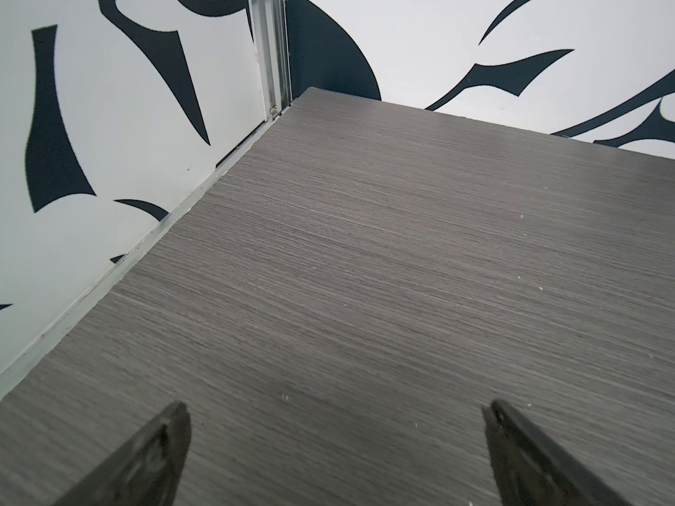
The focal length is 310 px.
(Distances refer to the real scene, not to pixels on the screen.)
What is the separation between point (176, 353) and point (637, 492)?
9.45 inches

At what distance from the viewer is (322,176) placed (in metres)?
0.295

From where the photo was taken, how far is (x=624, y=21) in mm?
312

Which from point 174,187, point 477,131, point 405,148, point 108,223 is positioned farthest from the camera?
point 477,131

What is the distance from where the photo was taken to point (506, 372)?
0.181 metres

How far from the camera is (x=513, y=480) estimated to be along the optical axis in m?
0.085

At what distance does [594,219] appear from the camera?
280mm

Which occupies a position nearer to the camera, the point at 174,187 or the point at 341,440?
the point at 341,440

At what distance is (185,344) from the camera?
0.595ft

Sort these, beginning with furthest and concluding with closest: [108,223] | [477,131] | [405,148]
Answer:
[477,131] > [405,148] > [108,223]

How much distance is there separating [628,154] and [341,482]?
1.495ft

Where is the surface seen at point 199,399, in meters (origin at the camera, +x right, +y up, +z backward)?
(-0.074, -0.073, -0.161)

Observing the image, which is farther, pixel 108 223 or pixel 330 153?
pixel 330 153

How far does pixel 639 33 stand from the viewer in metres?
0.315

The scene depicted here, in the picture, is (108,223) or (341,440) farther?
(108,223)

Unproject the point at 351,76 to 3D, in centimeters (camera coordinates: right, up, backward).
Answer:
(1.7, 22.1, -40.8)

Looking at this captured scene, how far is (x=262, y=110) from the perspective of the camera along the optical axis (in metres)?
0.422

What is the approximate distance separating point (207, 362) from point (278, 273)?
0.070m

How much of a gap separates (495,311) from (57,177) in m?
0.312

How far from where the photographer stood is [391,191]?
28.6 centimetres

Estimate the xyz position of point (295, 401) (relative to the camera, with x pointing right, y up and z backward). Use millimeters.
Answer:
(-22, -73, -161)

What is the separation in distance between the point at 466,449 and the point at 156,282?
0.211 metres

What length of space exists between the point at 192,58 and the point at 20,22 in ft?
0.473
